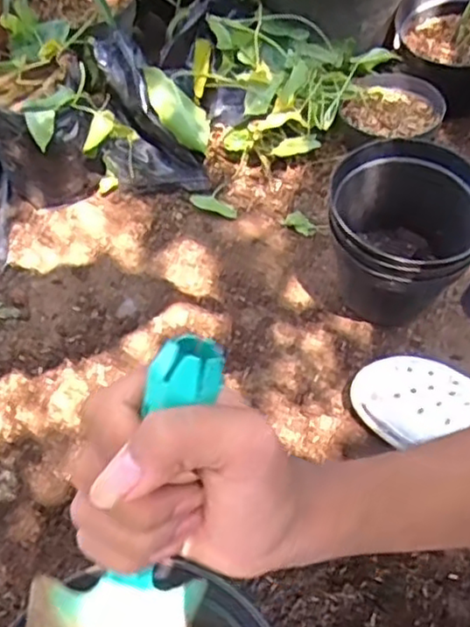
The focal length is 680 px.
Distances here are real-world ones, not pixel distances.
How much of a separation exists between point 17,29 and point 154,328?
45.4 centimetres

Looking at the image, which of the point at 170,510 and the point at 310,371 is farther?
the point at 310,371

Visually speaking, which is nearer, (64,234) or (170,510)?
(170,510)

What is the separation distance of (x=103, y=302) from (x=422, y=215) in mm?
409

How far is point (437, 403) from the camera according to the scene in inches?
26.61

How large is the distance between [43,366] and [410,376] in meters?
0.430

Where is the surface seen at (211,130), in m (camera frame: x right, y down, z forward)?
(-0.032, -0.251, 0.932)

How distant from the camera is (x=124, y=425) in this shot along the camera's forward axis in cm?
25.4

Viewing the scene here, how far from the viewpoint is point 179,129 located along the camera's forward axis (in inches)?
36.69

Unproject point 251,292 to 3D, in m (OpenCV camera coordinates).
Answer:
(0.022, -0.027, 0.863)

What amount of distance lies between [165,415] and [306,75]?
0.769m

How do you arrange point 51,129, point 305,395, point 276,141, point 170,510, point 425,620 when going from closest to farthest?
point 170,510 < point 425,620 < point 305,395 < point 51,129 < point 276,141

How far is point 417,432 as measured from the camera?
0.665m

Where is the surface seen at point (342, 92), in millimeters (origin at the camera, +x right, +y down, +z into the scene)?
(143, -293, 894)

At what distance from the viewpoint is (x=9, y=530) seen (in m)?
0.689

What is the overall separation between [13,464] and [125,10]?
665mm

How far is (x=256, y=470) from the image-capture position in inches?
9.68

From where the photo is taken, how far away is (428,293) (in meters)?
0.838

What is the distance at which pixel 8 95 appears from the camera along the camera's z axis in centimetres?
88.3

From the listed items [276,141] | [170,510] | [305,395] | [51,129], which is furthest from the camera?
[276,141]

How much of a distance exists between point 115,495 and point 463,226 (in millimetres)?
652

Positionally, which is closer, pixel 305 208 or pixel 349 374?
pixel 349 374

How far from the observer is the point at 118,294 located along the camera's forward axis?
870mm
